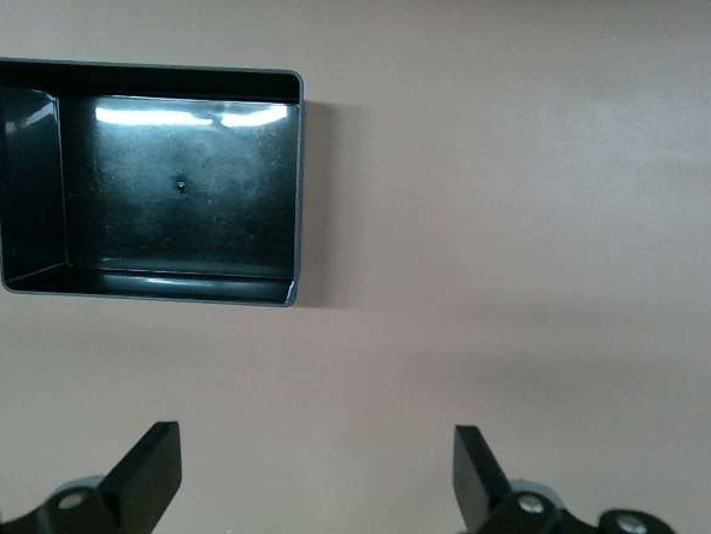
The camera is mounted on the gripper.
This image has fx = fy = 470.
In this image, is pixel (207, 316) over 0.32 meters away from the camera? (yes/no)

yes

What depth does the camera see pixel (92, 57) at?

Its depth is about 0.559 meters.

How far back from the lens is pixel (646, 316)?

Estimated at 0.603 meters.

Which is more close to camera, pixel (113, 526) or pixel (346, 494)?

Pixel (113, 526) is closer.

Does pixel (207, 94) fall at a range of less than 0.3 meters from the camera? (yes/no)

no

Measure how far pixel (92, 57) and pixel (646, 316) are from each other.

~0.769 meters

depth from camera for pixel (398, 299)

That's 0.603 meters.

